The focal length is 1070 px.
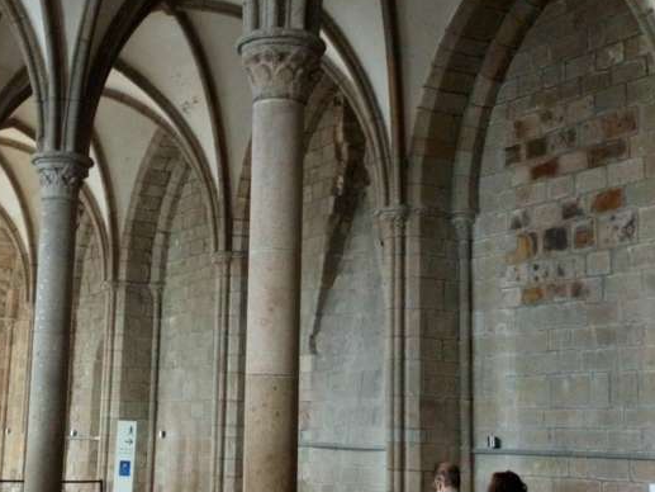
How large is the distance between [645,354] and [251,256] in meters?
5.11

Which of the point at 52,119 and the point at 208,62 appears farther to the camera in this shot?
the point at 208,62

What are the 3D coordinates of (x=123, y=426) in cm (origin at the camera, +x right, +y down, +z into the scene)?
(-311, 275, 1597)

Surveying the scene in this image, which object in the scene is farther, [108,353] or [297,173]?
[108,353]

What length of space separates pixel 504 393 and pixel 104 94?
8.87 metres

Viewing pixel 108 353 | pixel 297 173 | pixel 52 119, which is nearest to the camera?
pixel 297 173

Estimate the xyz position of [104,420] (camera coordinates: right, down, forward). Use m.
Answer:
(-4.20, 3.28, 19.73)

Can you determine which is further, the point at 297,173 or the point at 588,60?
the point at 588,60

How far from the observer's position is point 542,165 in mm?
12453

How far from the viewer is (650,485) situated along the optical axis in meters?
10.6

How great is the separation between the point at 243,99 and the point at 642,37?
6.59m

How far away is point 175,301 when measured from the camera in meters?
19.8

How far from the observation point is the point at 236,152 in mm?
16670

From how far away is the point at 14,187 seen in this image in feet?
72.6

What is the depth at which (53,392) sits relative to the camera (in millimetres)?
10411

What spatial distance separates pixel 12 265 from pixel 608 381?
20040 mm

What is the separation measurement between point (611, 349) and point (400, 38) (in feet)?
14.2

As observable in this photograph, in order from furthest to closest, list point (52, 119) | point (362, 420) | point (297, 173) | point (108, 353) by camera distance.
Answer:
point (108, 353) > point (362, 420) > point (52, 119) > point (297, 173)

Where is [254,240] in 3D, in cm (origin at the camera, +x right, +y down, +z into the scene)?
(-53, -4, 756)

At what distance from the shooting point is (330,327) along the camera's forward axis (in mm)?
15547

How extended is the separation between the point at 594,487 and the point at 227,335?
23.3 ft

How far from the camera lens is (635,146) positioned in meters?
11.4

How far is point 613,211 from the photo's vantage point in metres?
11.5
